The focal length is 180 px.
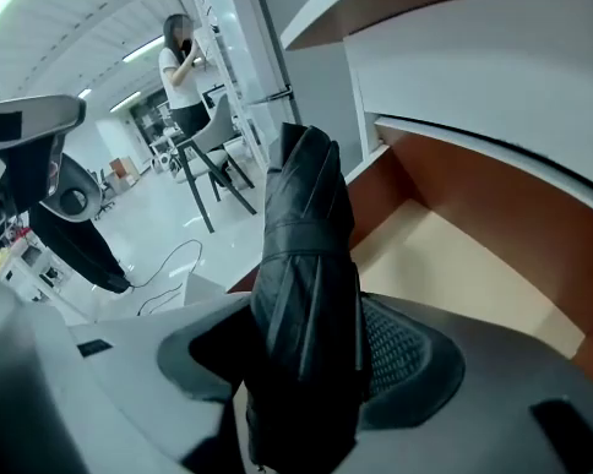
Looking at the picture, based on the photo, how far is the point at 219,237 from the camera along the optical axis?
122.5 cm

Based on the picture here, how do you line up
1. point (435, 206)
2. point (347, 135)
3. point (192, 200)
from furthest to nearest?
point (192, 200) → point (347, 135) → point (435, 206)

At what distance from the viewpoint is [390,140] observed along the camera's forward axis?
0.541 ft

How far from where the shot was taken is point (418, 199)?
0.688 feet

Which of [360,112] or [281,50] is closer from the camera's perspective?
[360,112]

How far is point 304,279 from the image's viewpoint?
82mm

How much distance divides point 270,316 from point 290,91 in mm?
373

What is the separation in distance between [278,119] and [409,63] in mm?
279

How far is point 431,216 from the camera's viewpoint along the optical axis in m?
0.20

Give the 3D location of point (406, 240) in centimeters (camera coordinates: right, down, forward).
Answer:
(13.6, 0.8, 20.9)

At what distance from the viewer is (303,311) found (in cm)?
7.9

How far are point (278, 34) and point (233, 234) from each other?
3.636ft

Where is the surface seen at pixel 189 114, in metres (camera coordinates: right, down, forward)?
(-0.852, -0.905, 1.128)

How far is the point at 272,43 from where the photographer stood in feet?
0.71

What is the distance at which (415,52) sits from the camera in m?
0.07

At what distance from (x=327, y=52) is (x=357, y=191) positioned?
312mm

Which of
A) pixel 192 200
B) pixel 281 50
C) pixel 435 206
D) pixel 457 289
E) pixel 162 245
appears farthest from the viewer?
pixel 192 200

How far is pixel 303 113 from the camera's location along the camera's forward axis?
0.32 metres

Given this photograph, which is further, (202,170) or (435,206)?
(202,170)

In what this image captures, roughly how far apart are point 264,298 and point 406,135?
17.5 cm

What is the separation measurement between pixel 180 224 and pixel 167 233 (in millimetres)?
155

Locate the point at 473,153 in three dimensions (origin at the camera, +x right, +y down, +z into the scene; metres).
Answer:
(0.123, -0.053, 0.087)

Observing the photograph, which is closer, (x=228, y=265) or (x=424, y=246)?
(x=424, y=246)
